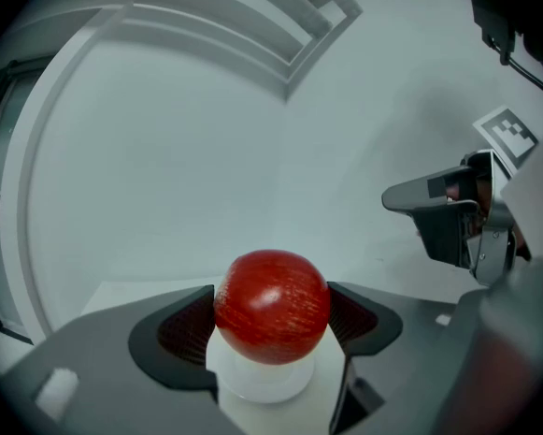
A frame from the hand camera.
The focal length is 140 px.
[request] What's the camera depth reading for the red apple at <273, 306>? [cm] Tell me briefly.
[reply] Approximately 5.8 centimetres.
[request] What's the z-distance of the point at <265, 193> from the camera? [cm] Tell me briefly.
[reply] It's 57.5 centimetres away.
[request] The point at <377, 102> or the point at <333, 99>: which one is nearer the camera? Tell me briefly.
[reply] I'd say the point at <377, 102>.
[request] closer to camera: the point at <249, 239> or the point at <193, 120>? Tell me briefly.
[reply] The point at <193, 120> is closer.
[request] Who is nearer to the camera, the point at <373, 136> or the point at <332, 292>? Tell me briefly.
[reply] That would be the point at <332, 292>.
